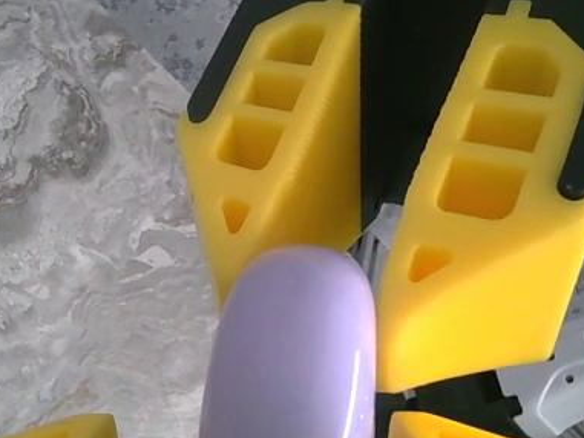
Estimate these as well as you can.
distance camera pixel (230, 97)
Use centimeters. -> Looks like 11.3 centimeters.
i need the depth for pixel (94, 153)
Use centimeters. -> Approximately 47.9 centimeters.
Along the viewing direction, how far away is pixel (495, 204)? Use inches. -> 3.8 inches from the camera.
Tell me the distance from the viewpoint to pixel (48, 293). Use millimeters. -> The camera is 377 millimeters from pixel (48, 293).
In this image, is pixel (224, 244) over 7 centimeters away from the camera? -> Yes.
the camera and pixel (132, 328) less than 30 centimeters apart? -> No.
